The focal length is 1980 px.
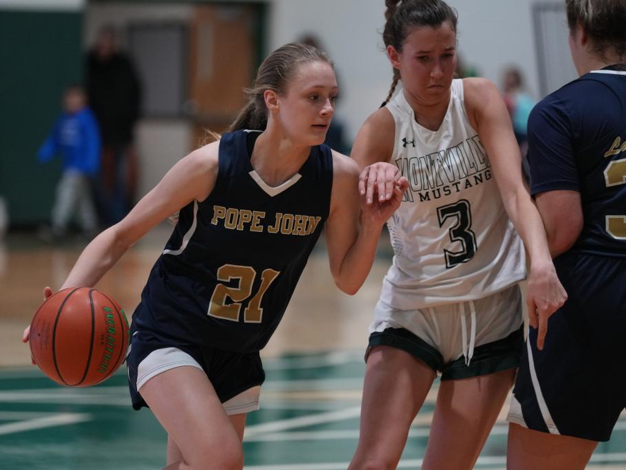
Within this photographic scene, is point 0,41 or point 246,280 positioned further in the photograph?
point 0,41

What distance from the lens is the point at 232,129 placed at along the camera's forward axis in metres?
6.81

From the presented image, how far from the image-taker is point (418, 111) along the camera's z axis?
6.67 m

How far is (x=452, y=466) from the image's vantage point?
6.48 m

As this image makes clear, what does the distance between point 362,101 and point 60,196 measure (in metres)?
5.02

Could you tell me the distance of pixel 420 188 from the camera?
658cm

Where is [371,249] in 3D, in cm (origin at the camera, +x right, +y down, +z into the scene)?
(19, 5, 636)

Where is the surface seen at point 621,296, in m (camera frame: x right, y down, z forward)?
(0.87, 0.17, 5.61)

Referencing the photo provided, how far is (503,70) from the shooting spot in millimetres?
26398

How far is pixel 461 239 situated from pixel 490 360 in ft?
1.36

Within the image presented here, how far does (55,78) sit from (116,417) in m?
17.7

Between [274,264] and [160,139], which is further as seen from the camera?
[160,139]

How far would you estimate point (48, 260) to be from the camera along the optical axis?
22385 millimetres

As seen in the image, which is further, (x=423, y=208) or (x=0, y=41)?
(x=0, y=41)

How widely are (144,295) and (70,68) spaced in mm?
22014

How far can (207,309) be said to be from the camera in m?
6.31

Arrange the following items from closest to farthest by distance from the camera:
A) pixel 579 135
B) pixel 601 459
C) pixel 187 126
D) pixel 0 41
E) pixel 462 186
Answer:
pixel 579 135 < pixel 462 186 < pixel 601 459 < pixel 0 41 < pixel 187 126

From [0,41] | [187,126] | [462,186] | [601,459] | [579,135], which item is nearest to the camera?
[579,135]

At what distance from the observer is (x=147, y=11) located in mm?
32290

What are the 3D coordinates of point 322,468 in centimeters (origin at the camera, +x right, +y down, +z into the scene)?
(5, 108, 923)

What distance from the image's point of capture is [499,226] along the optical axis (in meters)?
6.69

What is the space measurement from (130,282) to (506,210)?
1350 cm

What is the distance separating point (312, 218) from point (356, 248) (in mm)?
184
